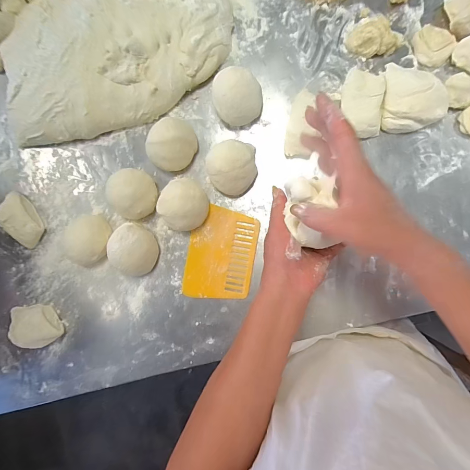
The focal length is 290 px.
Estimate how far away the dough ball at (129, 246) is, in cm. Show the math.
Endpoints: (132, 222), (132, 277)
Actual size ≈ 9.5 cm
Size in the image = 277 - 222 = 55 px
Distance = focal length * actual size / size in the image = 290 * 9.5 / 55 = 50.1 cm
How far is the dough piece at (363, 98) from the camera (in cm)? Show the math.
Endpoints: (367, 71), (358, 137)
Actual size ≈ 10.5 cm
Size in the image = sqrt((367 - 358)^2 + (137 - 71)^2) = 67 px
Distance = focal length * actual size / size in the image = 290 * 10.5 / 67 = 45.4 cm
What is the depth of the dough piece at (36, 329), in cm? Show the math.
Endpoints: (8, 328), (65, 328)
Actual size ≈ 10.7 cm
Size in the image = 65 - 8 = 57 px
Distance = focal length * actual size / size in the image = 290 * 10.7 / 57 = 54.4 cm
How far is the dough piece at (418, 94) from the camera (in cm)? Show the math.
Endpoints: (393, 63), (393, 133)
Actual size ≈ 10.8 cm
Size in the image = 133 - 63 = 70 px
Distance = focal length * actual size / size in the image = 290 * 10.8 / 70 = 44.7 cm
